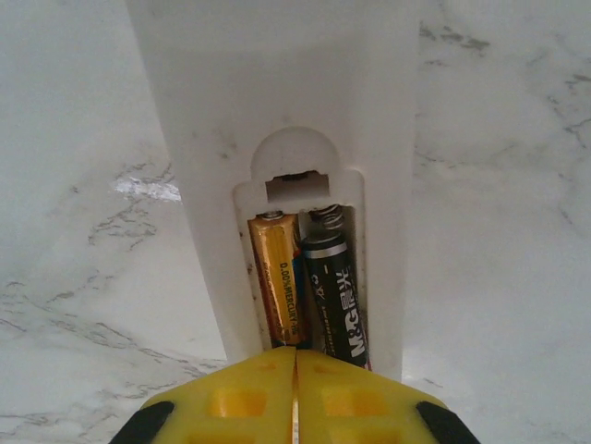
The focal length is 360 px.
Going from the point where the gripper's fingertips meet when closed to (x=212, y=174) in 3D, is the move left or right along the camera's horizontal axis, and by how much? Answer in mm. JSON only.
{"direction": "left", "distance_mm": 17}

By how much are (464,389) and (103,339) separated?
0.127 meters

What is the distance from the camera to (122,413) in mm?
148

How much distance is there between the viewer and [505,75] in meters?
0.076

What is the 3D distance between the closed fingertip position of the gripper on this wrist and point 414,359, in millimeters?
47

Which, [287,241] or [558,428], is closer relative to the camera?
[287,241]

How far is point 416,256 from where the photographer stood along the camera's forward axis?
100 mm

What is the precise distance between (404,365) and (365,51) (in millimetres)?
99

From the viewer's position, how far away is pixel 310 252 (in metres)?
0.080

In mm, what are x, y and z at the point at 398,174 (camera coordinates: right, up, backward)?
(22, 11, -76)

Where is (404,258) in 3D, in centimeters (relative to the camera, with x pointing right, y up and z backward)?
(2.6, -0.8, -8.6)

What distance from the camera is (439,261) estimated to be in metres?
0.100

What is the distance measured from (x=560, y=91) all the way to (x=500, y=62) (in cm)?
1.5

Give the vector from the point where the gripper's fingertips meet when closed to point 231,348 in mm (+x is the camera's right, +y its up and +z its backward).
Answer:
(-18, 3, -6)

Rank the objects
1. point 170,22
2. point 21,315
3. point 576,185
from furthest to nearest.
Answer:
point 21,315 → point 576,185 → point 170,22

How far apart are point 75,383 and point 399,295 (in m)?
0.131

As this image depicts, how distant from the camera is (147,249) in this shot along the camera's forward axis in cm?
10.6

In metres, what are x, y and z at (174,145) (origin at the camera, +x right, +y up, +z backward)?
(-0.024, 0.016, -0.072)

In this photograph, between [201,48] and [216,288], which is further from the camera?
[216,288]

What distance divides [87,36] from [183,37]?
0.108ft

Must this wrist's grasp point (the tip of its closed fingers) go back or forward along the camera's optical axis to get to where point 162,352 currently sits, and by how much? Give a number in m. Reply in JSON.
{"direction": "forward", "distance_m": 0.035}

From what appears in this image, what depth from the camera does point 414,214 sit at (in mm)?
93

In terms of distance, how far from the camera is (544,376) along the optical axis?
11.8cm

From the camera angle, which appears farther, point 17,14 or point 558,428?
point 558,428

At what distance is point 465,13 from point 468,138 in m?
0.026

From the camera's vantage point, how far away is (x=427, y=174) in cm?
8.8

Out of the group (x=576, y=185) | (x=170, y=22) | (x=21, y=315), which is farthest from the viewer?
(x=21, y=315)
